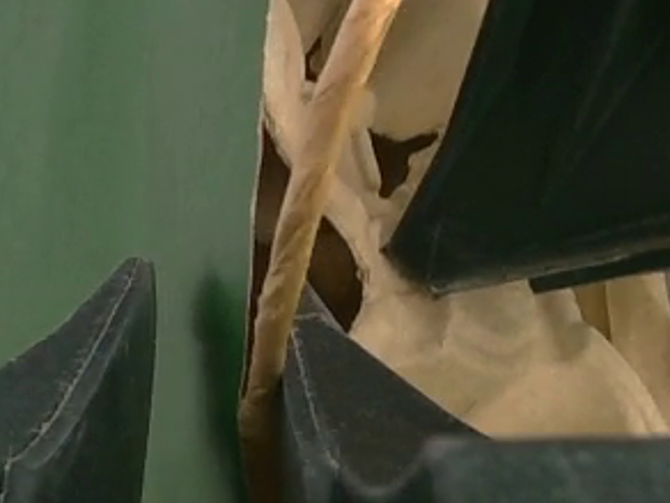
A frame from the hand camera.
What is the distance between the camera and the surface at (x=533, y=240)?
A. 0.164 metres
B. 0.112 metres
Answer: A
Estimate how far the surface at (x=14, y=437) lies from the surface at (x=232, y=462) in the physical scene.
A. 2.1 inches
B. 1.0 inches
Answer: A
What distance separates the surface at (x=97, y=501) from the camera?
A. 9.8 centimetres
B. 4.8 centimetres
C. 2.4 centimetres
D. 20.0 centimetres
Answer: A
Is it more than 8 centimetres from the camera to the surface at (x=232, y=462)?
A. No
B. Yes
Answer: B
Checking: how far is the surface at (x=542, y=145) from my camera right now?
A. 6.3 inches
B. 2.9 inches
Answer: A
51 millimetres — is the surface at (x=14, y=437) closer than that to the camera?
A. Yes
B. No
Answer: B
